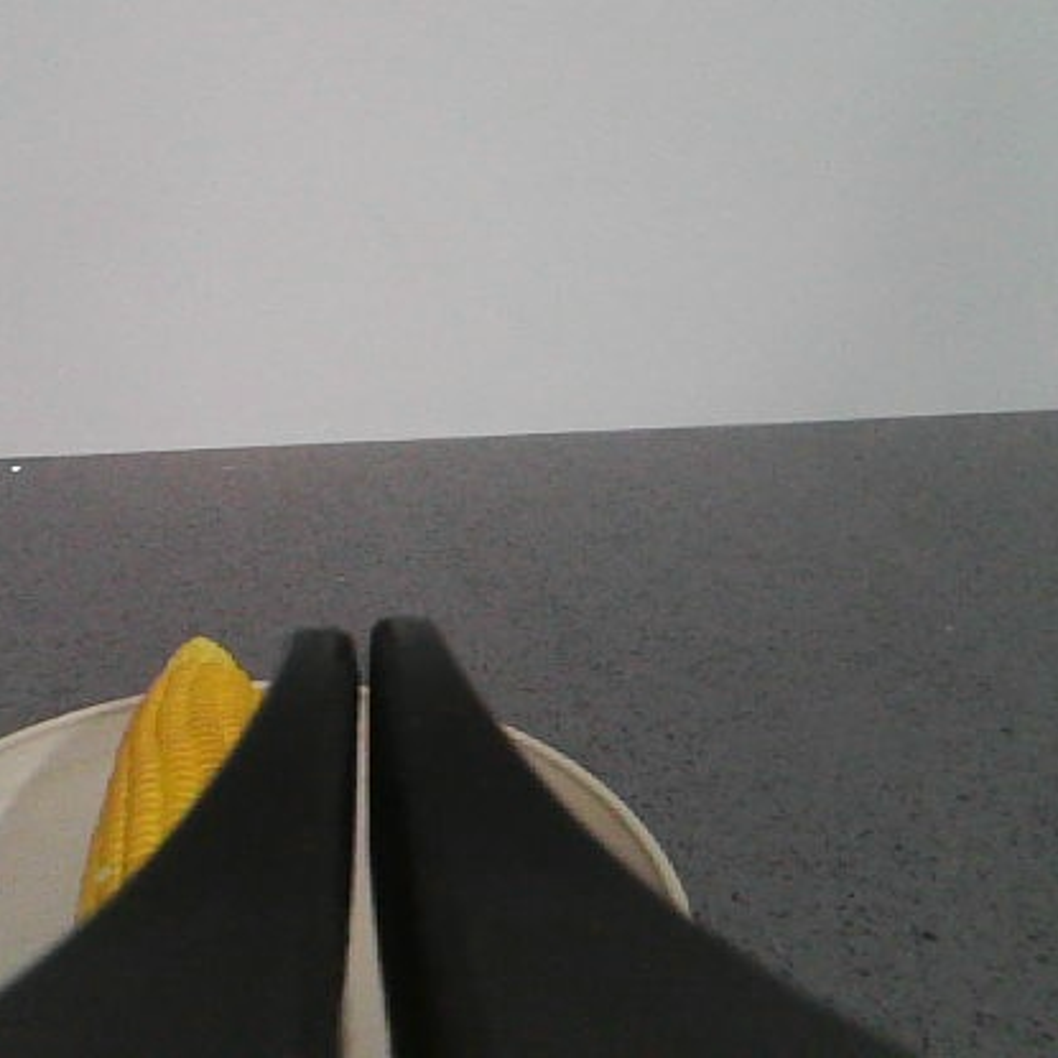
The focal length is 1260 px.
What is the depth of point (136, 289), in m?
0.66
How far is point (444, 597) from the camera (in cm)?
49.0
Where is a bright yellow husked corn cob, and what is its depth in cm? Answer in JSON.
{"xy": [195, 712], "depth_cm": 30.2}
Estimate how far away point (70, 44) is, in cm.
62.1
